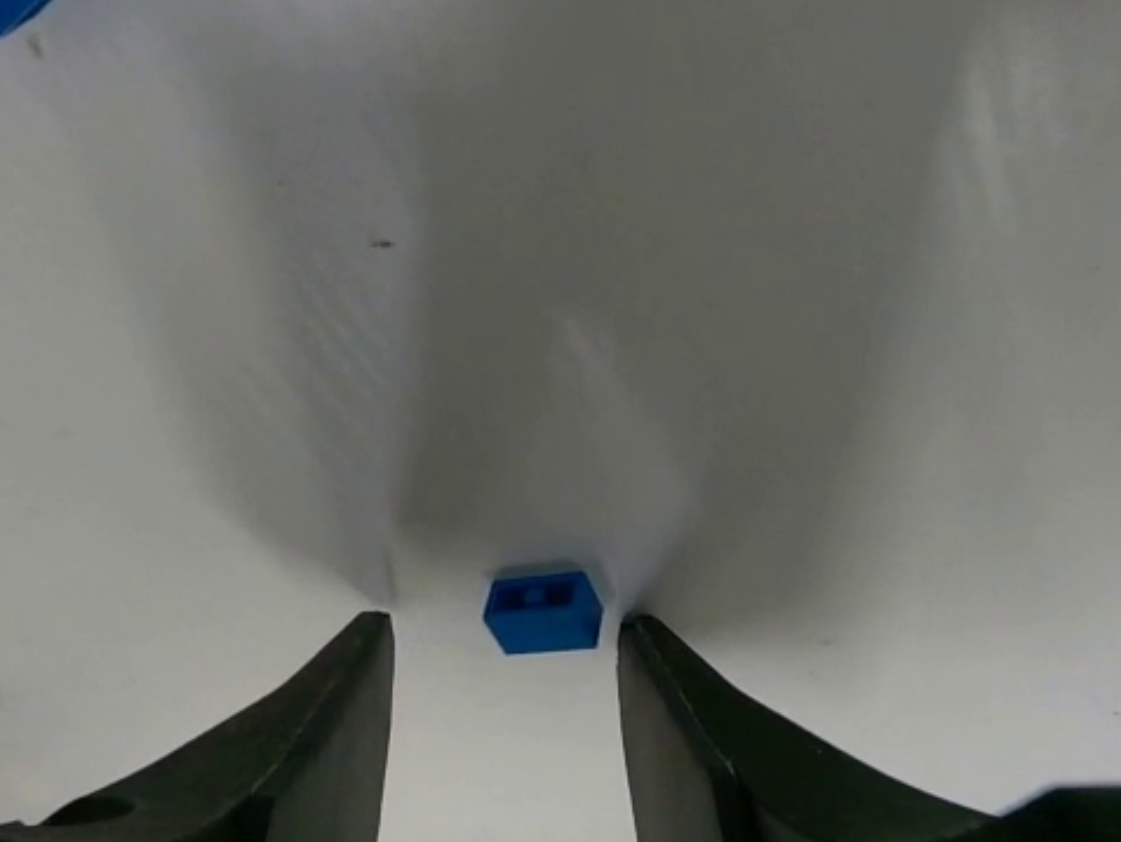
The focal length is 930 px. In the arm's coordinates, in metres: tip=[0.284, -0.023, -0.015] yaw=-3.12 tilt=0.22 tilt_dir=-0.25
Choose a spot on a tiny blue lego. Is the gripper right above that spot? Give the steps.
Tiny blue lego: pixel (536, 615)
Where the gripper would land: (502, 633)
Gap right in the image ~ 0.006 m
Gap up in the image ~ 0.011 m
Image right, in the arm's axes = (cos(yaw), sin(yaw)) = (cos(-3.12), sin(-3.12)) = (-1.000, -0.022)
Image up, in the arm's axes = (-sin(yaw), cos(yaw)) = (0.022, -1.000)
Move = gap right * image right + gap up * image up = 0.006 * (-1.000, -0.022) + 0.011 * (0.022, -1.000) = (-0.006, -0.011) m
Target = tip + move = (0.284, -0.023) + (-0.006, -0.011) = (0.278, -0.034) m
Distance to move = sqrt((-0.006)**2 + (-0.011)**2) = 0.013 m
Lined up (within 0.02 m)? 0.013 < 0.02, so yes
